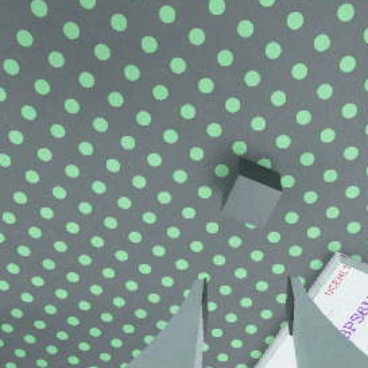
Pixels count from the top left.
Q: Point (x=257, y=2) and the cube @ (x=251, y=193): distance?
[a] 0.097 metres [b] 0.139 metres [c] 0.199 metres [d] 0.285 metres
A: a
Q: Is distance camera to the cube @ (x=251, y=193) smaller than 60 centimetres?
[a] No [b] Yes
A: b
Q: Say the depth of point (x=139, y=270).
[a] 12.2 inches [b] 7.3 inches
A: a
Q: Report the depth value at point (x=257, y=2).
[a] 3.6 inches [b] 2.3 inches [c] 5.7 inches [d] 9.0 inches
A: d
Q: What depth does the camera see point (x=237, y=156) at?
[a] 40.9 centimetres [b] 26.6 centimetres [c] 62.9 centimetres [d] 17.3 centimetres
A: b
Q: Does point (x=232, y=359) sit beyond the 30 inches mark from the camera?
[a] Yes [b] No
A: b
